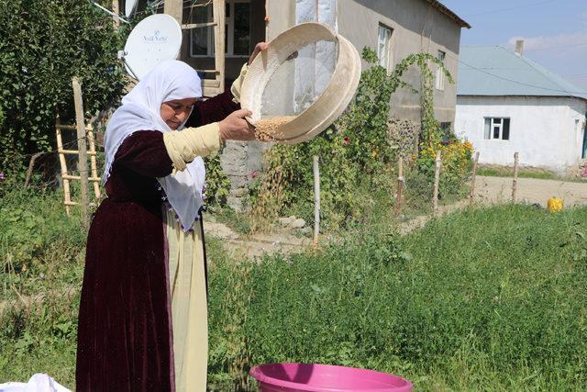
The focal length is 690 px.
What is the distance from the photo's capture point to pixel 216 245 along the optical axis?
708 centimetres

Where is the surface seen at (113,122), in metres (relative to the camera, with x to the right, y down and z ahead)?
(-0.68, -0.27, 2.57)

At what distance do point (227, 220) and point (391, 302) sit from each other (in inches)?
203

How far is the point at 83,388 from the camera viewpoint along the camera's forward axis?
107 inches

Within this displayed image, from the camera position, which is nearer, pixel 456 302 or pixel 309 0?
pixel 456 302

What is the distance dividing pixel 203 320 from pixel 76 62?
22.9 ft

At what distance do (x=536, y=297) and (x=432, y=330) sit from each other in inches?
43.2

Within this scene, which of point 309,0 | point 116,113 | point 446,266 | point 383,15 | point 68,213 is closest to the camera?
point 116,113

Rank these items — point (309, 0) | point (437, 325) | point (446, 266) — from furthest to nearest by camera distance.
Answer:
point (309, 0) → point (446, 266) → point (437, 325)

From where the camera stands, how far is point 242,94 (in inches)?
119

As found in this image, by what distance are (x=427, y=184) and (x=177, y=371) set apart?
10.1m

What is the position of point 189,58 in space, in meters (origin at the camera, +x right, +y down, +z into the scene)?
(-2.08, -2.75, 13.71)

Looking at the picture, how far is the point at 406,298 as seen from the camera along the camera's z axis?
14.8 feet

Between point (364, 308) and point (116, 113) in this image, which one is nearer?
point (116, 113)

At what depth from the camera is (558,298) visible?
16.3 feet

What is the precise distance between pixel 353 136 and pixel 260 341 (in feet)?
22.8

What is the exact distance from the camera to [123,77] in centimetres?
947

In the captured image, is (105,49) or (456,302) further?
(105,49)

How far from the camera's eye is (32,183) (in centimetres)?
877

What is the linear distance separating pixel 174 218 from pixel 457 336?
7.02 ft

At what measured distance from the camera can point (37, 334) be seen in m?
4.38

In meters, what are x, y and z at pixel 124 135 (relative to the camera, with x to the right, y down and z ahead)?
(-0.61, -0.22, 2.48)

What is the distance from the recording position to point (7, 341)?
4301 mm
